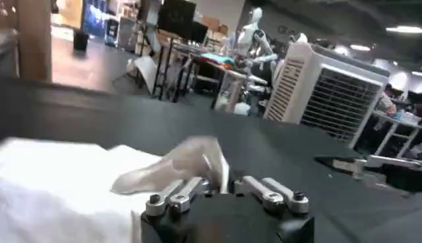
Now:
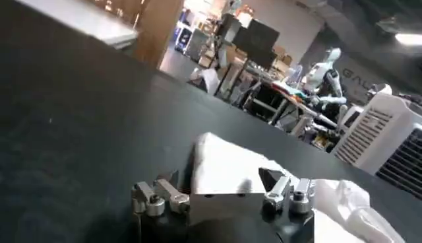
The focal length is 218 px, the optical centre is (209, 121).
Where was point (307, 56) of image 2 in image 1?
[241, 21]
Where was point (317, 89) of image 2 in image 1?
[251, 51]
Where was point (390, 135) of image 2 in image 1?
[305, 80]
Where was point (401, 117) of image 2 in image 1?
[310, 61]
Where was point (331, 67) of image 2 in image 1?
[257, 27]
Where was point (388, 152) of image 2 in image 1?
[307, 95]
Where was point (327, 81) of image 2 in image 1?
[257, 42]
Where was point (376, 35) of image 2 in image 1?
out of view
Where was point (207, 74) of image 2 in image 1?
[140, 63]
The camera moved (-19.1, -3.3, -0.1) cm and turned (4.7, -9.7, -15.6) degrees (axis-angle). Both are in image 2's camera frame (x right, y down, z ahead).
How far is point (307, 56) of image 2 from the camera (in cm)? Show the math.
Same point in image 1: (241, 21)
Lens distortion: small
With the camera's turn undone = (241, 21) rotated by (-4.7, 9.7, 15.6) degrees = (302, 55)
Parallax in x = 302 - 307 = -5 px, too small to triangulate
Depth ≈ 692.5 cm
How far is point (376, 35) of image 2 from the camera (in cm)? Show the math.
Same point in image 1: out of view, so can't triangulate
Depth ≈ 649.0 cm
